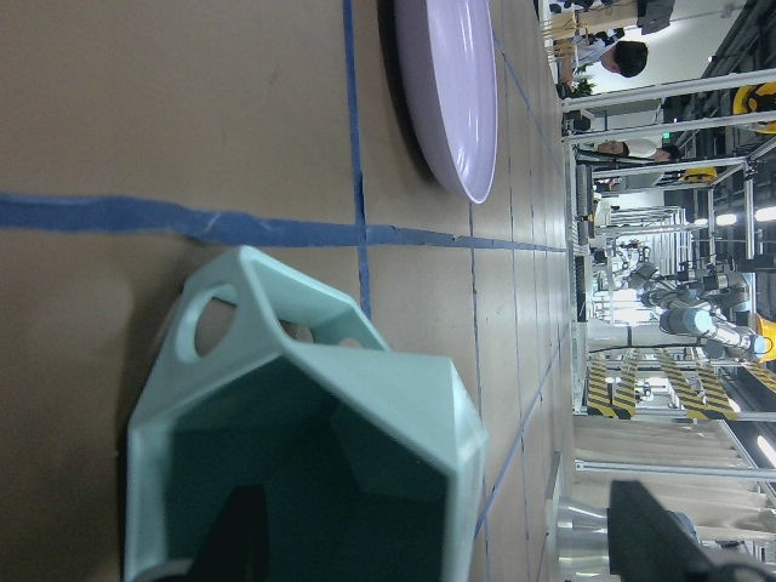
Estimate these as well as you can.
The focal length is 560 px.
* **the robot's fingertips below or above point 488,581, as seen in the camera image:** above
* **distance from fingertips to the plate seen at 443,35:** 35.5 cm
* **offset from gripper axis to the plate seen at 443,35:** right by 2.3 cm, up by 21.7 cm
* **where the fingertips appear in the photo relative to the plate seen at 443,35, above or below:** below
